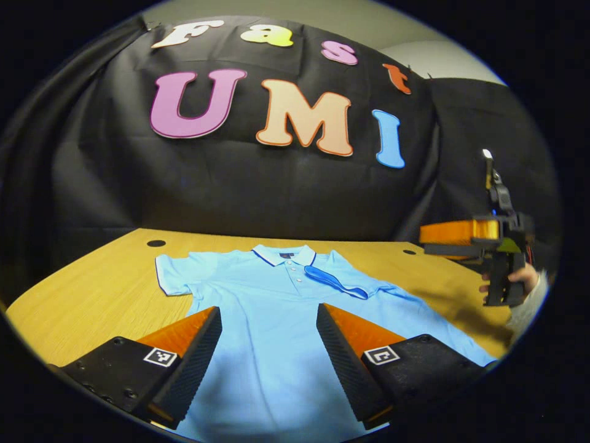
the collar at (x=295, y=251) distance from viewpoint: 19.1 inches
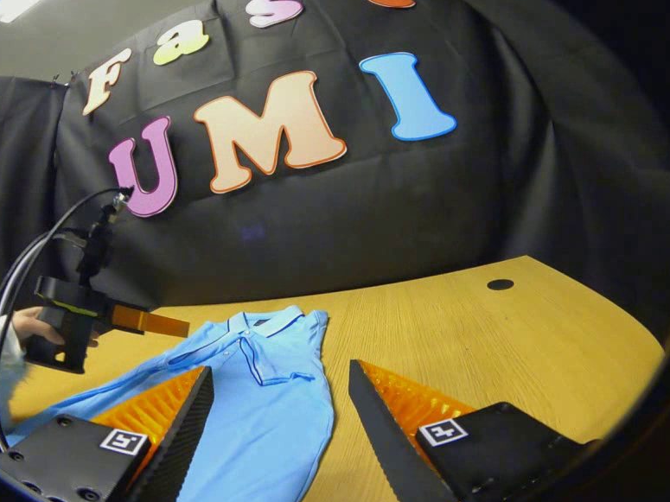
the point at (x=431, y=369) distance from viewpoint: 12.0 inches
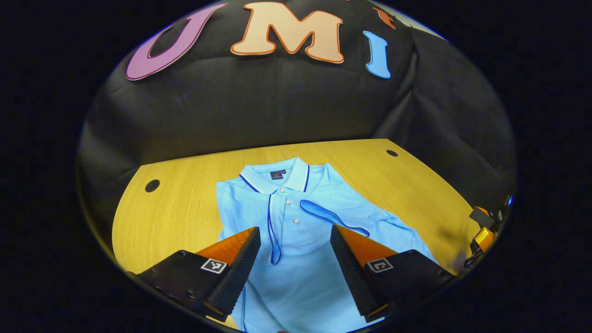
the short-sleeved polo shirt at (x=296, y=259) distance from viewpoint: 6.6 inches
